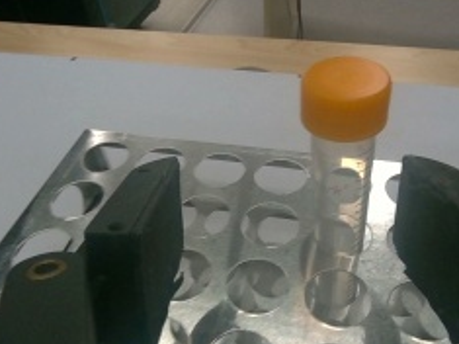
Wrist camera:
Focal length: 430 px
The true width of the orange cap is 2 centimeters.
